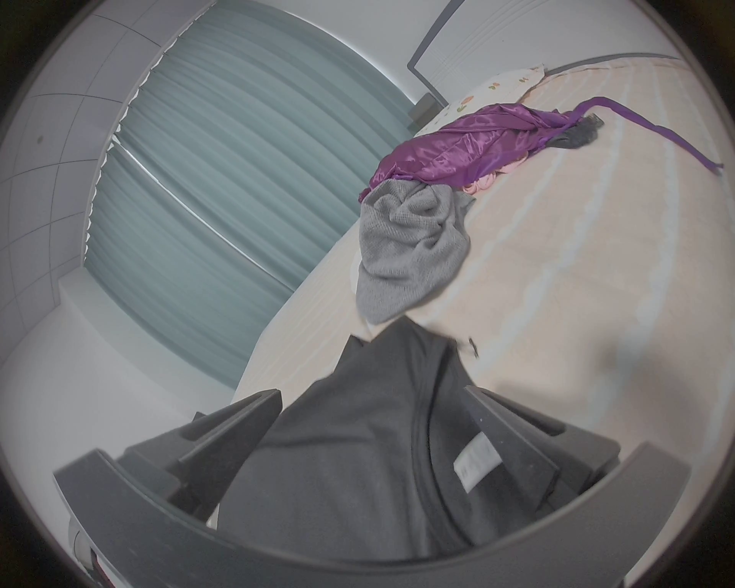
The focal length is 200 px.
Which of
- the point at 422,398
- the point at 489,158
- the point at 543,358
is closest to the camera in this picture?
the point at 543,358

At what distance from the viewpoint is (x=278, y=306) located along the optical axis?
1.629 meters

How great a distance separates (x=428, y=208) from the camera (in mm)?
232

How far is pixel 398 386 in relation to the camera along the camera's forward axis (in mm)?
155

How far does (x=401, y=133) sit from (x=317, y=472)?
5.703 feet

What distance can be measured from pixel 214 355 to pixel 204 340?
21.4 centimetres

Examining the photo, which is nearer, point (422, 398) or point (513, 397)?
point (513, 397)

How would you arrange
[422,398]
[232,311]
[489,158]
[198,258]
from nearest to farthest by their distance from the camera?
[422,398] < [489,158] < [198,258] < [232,311]

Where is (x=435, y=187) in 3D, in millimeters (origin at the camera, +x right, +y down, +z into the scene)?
(100, -156, 258)

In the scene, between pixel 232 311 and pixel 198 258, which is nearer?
pixel 198 258

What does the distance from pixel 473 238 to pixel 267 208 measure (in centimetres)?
145.8

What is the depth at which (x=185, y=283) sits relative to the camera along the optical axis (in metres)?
1.408

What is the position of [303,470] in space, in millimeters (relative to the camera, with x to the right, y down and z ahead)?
(-71, 198, 172)

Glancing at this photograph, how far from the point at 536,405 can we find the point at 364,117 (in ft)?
5.409

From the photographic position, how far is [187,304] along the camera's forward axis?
4.903ft

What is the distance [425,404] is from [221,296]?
1927 millimetres

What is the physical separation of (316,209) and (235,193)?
2.044 feet

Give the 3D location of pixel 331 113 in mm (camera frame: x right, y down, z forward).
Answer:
(-240, -1226, 1044)

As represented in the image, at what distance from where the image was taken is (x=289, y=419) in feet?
0.701

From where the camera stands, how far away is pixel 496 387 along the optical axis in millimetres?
109

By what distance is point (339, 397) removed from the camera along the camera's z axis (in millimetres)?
186

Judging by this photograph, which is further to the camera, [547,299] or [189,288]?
[189,288]

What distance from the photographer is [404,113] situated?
1133 mm
